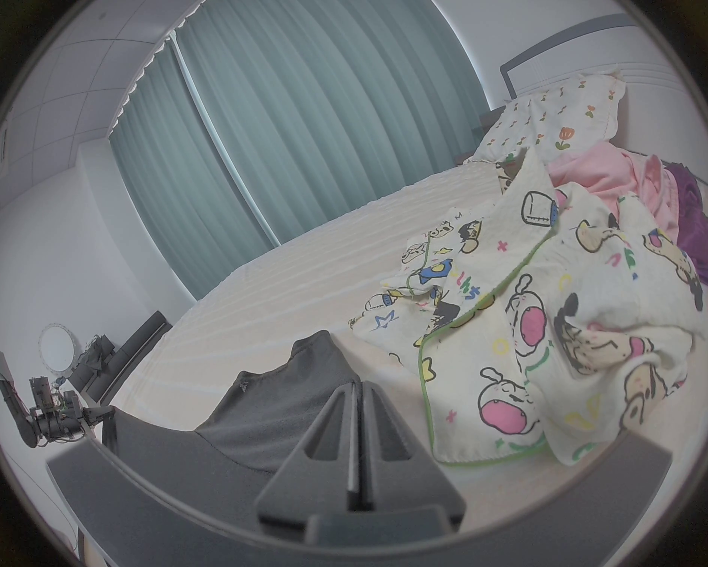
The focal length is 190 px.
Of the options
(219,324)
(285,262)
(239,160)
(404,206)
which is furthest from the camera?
(239,160)

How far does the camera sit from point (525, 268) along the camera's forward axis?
10.0 centimetres

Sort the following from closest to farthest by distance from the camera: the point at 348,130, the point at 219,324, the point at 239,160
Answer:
the point at 219,324 < the point at 348,130 < the point at 239,160

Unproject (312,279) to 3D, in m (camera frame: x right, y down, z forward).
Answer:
(-0.085, -0.008, 0.393)

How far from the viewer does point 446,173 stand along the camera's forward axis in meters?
0.76

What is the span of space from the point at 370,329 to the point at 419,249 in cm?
14.2

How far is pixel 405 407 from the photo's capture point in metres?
0.12

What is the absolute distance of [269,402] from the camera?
160 mm

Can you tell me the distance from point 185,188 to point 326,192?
1285 mm

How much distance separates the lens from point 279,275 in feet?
1.79

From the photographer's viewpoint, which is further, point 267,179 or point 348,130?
point 267,179

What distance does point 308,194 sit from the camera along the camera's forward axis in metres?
1.27

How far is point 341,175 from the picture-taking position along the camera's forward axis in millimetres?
1188

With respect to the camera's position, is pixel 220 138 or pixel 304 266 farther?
pixel 220 138

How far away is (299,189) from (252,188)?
15.46 inches

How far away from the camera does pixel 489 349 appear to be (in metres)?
0.10

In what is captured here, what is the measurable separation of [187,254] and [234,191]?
0.94 metres

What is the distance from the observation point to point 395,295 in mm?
199

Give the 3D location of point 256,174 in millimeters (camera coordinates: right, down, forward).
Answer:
(-717, -799, 1222)

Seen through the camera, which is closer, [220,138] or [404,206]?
[404,206]

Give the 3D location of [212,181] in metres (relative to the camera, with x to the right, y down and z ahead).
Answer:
(-1.144, -0.823, 1.243)

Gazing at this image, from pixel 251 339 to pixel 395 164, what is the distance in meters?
1.27
